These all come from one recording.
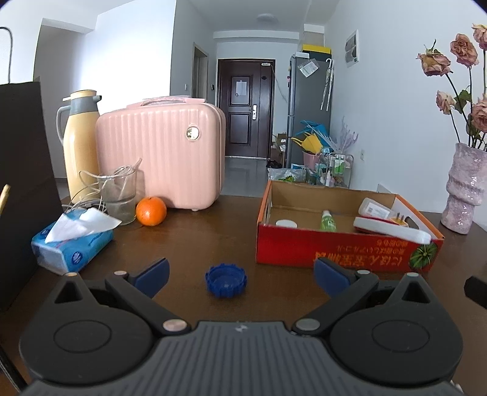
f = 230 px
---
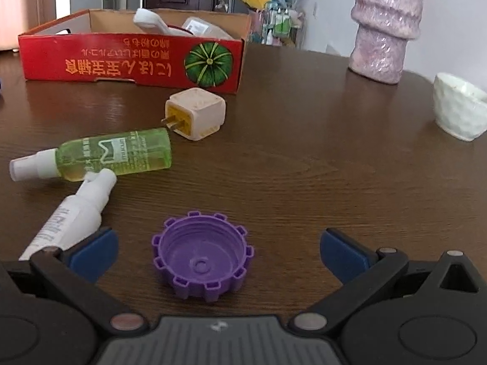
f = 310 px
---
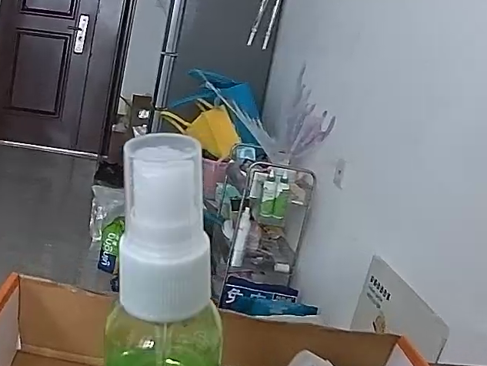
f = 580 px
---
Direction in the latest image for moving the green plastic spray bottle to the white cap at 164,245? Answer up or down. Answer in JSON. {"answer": "up"}
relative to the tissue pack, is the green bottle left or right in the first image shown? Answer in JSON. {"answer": "right"}
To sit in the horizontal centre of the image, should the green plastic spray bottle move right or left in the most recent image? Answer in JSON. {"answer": "right"}
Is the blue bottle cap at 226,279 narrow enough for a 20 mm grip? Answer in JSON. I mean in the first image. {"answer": false}
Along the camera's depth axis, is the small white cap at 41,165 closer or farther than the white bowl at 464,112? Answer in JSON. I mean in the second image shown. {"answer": "closer"}
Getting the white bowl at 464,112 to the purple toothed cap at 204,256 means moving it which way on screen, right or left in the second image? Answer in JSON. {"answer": "left"}
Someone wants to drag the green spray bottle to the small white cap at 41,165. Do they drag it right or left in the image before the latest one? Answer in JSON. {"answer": "left"}
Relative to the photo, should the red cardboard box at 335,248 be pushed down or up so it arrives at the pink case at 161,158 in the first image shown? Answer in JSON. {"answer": "up"}
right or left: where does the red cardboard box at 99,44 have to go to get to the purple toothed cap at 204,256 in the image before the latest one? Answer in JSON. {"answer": "right"}
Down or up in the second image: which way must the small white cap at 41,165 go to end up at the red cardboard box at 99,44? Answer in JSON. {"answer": "up"}
